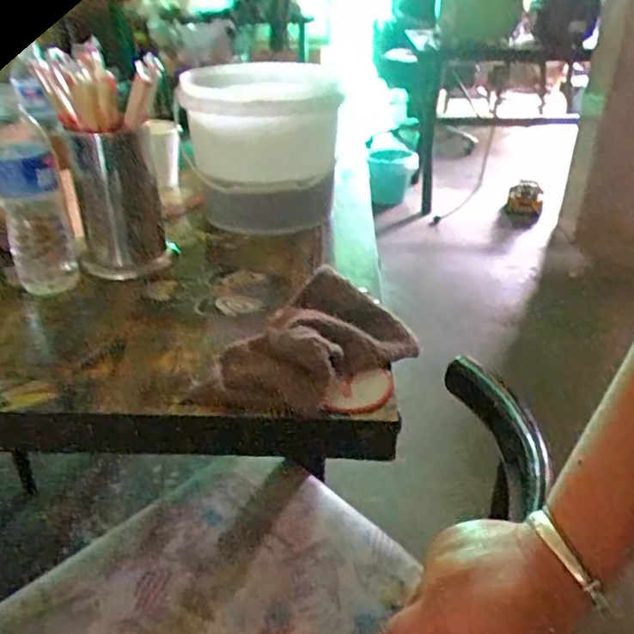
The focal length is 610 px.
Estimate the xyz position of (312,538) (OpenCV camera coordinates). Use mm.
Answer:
(-6, 279, 762)

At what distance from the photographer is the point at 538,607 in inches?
11.74

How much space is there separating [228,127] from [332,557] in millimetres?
552

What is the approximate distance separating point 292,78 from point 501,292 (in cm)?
165.2

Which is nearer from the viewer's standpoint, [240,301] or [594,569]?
[594,569]

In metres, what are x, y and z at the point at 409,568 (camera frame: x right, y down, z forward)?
(0.110, 0.298, 0.718)

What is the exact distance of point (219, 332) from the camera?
639 mm

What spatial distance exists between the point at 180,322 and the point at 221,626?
0.336 metres

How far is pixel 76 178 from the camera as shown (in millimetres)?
775

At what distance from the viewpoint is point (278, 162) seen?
0.792 metres

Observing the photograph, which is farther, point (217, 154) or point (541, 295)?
point (541, 295)

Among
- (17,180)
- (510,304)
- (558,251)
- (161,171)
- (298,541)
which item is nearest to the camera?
(17,180)

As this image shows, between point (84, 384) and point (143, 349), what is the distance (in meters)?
0.069

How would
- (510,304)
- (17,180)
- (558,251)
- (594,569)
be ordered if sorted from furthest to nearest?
(558,251), (510,304), (17,180), (594,569)

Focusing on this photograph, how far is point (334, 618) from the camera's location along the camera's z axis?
2.212 feet

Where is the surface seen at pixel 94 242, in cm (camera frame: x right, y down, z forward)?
(-28.1, -9.4, 76.2)

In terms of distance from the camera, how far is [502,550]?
31.9 centimetres

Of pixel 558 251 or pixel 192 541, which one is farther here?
pixel 558 251

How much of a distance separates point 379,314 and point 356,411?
0.143 meters

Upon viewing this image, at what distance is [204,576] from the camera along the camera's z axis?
28.13 inches

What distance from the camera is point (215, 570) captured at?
722 mm

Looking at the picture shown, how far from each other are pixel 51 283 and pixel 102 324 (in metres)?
0.128

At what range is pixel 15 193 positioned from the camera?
0.659 m
